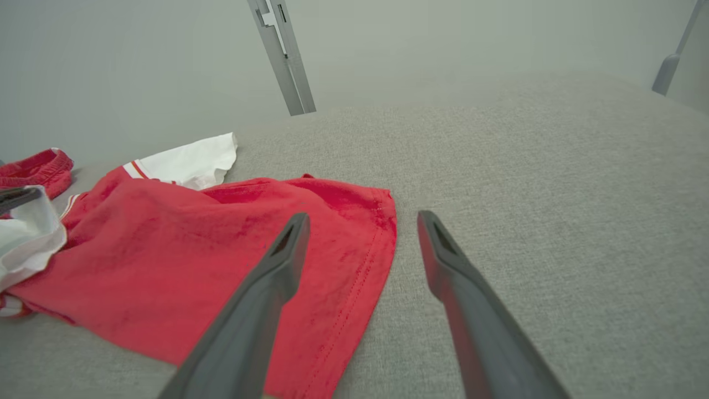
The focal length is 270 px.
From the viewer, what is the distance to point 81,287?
0.639 feet

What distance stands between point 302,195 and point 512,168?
17.7cm

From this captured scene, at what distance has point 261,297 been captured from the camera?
0.229 ft

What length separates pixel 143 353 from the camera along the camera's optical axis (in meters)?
0.167

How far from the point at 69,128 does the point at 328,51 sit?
2.623 ft

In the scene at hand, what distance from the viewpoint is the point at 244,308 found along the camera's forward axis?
6.6cm

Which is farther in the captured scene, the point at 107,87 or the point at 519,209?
the point at 107,87

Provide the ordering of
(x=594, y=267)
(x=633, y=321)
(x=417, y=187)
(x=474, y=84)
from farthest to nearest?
(x=474, y=84), (x=417, y=187), (x=594, y=267), (x=633, y=321)

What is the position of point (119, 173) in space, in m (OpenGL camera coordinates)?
(-0.259, 0.028, -0.295)

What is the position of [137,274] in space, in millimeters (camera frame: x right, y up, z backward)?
(-160, -55, -198)

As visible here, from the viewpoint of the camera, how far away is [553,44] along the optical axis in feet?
2.108

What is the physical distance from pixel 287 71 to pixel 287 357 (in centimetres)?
68.6

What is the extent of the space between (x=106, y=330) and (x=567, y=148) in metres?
0.386

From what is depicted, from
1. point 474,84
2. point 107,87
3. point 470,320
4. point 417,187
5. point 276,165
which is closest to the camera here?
point 470,320

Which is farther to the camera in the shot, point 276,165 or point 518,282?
point 276,165

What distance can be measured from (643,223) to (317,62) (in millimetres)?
664

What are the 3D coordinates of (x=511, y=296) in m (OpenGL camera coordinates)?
(0.092, -0.056, -0.158)

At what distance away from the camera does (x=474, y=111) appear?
0.322 meters

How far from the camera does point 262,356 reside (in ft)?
0.214

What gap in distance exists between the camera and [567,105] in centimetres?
30.1

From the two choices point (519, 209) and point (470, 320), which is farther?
point (519, 209)

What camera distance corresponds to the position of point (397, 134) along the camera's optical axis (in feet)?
1.013

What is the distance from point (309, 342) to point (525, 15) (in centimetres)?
79.1
